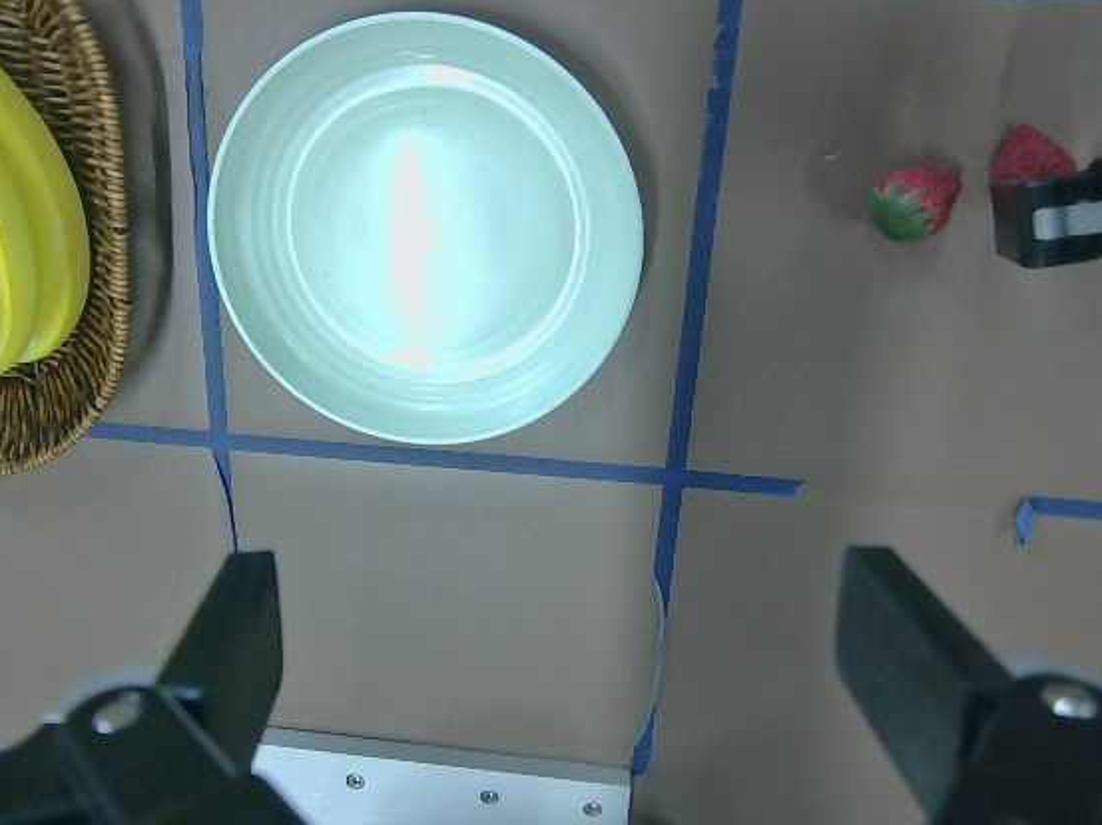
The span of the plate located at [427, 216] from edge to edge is 0.196 meters.
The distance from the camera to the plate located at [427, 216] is 0.432 meters.
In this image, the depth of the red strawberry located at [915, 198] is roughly 0.383 meters.
